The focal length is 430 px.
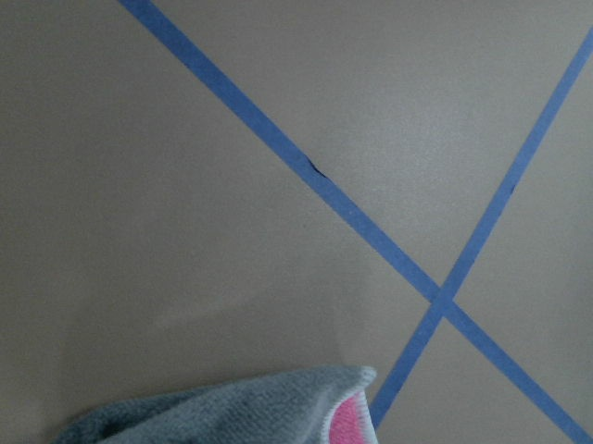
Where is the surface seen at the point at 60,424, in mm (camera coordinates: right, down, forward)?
(-89, 76, 161)

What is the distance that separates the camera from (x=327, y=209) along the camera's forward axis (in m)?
0.210

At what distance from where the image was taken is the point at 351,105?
220 mm

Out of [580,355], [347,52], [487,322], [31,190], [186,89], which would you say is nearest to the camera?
[31,190]

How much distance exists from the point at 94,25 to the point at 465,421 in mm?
264

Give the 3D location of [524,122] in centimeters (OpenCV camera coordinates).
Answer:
(14.2, -6.3, 26.7)

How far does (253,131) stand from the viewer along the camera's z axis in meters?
0.198

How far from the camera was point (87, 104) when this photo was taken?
0.566 feet

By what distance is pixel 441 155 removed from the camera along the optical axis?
0.240 m

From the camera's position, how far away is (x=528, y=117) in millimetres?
269

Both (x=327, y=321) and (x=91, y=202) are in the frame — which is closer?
(x=91, y=202)

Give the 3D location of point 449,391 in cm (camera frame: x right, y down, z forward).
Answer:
(8.2, 9.0, 23.1)

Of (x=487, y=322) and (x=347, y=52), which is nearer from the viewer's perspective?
(x=347, y=52)

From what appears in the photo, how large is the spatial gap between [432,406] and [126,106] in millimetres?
208

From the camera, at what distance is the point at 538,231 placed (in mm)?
265

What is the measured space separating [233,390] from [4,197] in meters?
0.117

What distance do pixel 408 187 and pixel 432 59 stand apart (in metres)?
0.076

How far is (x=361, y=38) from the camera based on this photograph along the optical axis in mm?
225

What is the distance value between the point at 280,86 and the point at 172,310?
0.373ft

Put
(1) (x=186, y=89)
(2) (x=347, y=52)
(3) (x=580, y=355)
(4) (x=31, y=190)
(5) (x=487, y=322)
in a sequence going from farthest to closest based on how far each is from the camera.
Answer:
(3) (x=580, y=355), (5) (x=487, y=322), (2) (x=347, y=52), (1) (x=186, y=89), (4) (x=31, y=190)

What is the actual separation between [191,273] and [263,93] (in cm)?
8.9

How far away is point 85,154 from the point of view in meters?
0.171
